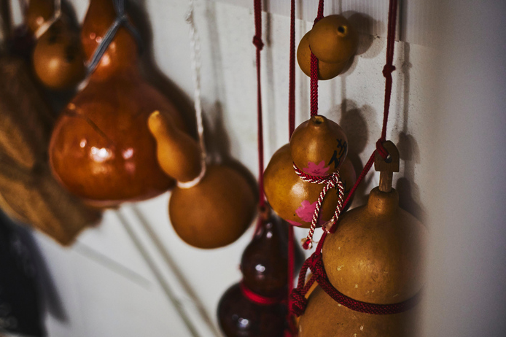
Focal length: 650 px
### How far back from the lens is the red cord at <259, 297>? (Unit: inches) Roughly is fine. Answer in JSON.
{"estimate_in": 26}

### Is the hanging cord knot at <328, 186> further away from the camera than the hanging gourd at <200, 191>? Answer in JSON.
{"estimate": false}

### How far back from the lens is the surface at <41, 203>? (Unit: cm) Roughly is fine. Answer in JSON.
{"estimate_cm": 91}

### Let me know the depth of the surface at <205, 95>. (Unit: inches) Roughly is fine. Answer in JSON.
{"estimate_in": 29}

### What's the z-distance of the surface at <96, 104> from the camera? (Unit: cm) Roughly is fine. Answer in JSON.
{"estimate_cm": 68}

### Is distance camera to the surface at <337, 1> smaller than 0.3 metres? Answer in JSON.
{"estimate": false}

